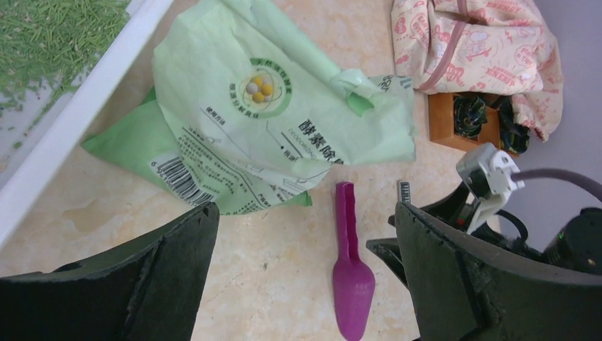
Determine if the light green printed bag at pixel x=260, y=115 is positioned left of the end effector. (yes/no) yes
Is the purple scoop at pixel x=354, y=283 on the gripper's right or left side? right
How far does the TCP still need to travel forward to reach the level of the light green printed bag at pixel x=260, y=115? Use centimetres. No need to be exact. 11 cm
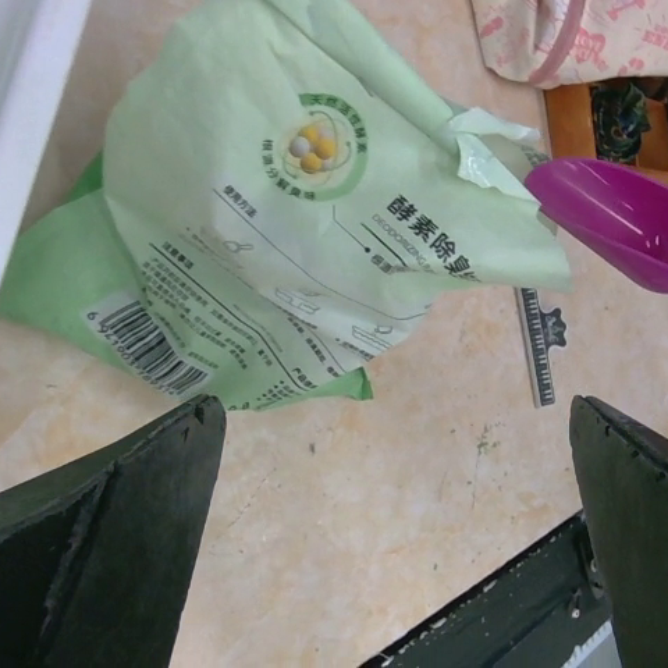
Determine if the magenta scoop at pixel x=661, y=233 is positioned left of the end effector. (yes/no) no
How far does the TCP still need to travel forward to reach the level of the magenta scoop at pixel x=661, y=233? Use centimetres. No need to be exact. 18 cm
